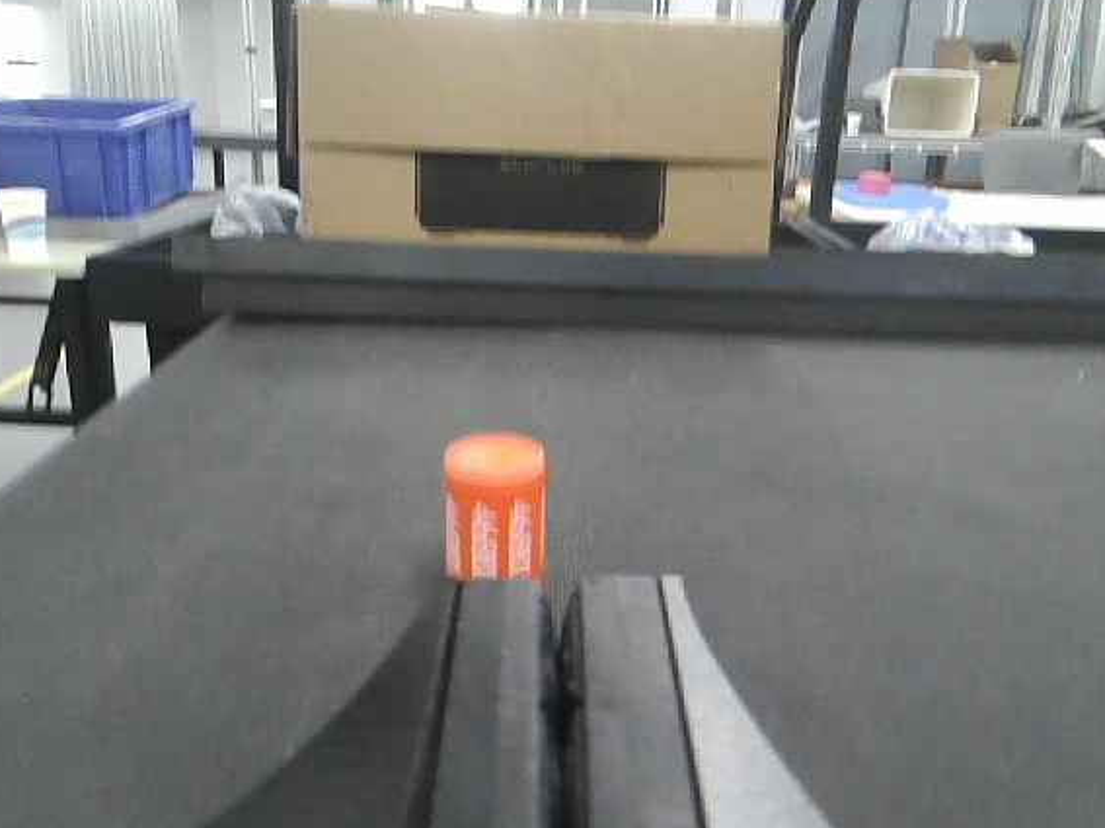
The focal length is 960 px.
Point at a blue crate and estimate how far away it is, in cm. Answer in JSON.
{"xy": [67, 154], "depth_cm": 134.2}
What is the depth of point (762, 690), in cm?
39.2
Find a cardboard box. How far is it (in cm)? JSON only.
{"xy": [540, 131], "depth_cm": 89.1}
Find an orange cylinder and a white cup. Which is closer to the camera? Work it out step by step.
Orange cylinder: pixel (495, 503), depth ≈ 41.9 cm
White cup: pixel (18, 215), depth ≈ 127.7 cm
Compare the depths: 41.9 < 127.7
Answer: orange cylinder
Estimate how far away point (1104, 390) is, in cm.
78.5
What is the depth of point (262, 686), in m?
0.39
